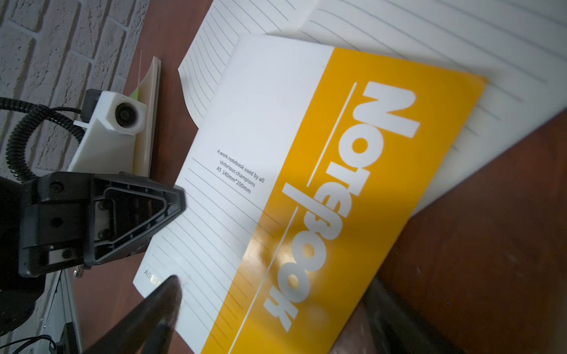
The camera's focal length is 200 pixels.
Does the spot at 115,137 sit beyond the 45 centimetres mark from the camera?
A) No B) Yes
A)
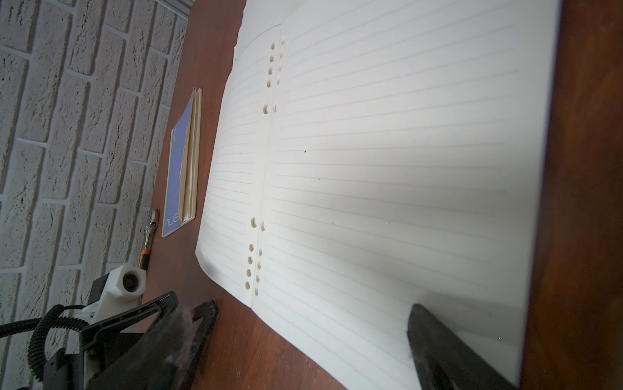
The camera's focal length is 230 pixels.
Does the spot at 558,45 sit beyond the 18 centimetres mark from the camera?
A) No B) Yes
A)
